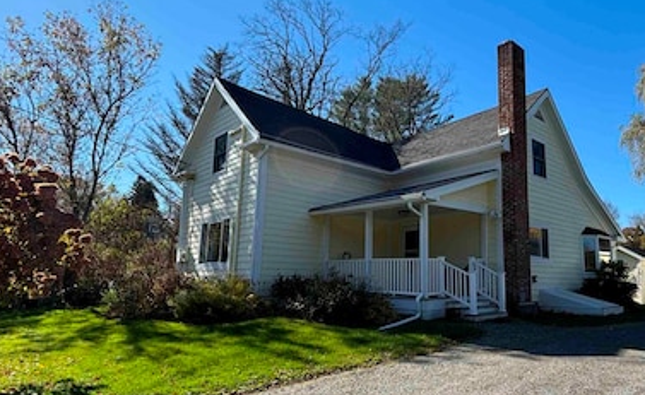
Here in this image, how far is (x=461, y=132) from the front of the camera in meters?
16.9

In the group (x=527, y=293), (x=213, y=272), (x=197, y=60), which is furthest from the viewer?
(x=197, y=60)

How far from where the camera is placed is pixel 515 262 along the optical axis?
13.6m

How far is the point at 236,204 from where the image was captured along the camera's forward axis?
15628 millimetres

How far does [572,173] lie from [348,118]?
1539 cm

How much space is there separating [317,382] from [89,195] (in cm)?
1708

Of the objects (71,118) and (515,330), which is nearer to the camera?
(515,330)

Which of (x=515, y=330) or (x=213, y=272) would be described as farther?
(x=213, y=272)

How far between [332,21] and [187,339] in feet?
73.1

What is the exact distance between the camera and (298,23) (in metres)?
28.5

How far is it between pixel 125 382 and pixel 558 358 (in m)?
6.23

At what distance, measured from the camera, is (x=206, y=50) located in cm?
3073

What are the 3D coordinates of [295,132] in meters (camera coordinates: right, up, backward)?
(-0.77, 2.02, -16.00)

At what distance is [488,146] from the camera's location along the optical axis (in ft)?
46.3

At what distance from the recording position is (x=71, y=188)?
69.8 feet

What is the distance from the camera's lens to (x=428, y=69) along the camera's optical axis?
30.4m

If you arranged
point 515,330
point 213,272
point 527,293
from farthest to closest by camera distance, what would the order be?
point 213,272 → point 527,293 → point 515,330

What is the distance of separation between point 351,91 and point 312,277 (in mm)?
18098

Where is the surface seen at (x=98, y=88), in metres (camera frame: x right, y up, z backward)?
(-8.52, 4.33, -21.33)

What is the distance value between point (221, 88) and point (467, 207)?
28.6 feet

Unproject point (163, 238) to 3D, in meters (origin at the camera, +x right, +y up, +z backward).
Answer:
(-7.18, -1.78, -25.68)

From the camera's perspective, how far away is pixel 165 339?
411 inches

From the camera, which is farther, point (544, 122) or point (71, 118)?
point (71, 118)
